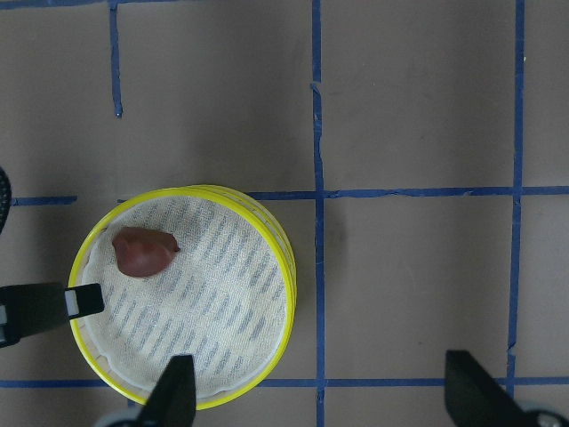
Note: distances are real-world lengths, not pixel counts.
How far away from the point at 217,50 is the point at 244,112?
79mm

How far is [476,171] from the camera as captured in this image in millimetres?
493

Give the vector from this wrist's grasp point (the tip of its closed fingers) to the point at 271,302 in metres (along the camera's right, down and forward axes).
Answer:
(-0.027, 0.035, 0.266)

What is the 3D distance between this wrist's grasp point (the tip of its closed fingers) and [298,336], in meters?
0.372

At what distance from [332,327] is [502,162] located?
286mm

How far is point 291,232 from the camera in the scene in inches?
19.98

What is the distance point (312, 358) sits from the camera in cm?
52.1

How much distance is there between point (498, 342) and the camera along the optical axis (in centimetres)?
51.0

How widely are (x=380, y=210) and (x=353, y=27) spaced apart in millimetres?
218

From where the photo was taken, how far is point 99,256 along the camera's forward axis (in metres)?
0.413

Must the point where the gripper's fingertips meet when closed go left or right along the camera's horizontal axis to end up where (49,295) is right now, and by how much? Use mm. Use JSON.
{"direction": "left", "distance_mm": 181}

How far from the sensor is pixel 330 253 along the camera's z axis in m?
0.508

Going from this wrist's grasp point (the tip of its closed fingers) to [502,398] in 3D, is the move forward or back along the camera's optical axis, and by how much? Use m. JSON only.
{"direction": "back", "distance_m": 0.048}

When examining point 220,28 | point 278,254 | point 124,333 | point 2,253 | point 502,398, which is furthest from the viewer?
point 2,253

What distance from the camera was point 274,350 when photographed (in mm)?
418

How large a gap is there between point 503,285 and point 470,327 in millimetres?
66

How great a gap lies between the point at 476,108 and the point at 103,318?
476mm

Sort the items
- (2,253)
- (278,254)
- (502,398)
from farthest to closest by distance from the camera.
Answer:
(2,253) → (278,254) → (502,398)

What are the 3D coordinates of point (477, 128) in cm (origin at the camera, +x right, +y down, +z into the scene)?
(22.6, -10.0, 48.9)

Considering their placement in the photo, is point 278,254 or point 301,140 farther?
point 301,140

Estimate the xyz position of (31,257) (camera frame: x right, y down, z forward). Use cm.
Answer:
(-32.4, 5.6, 52.5)

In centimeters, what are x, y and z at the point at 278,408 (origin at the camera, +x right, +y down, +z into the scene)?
(-1.0, 25.0, 52.9)

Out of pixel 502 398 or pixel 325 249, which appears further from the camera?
pixel 325 249

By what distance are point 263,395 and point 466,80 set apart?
45.9 cm

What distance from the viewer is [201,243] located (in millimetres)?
424

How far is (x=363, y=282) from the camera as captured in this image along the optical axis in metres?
0.510

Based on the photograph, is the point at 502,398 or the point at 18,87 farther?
the point at 18,87
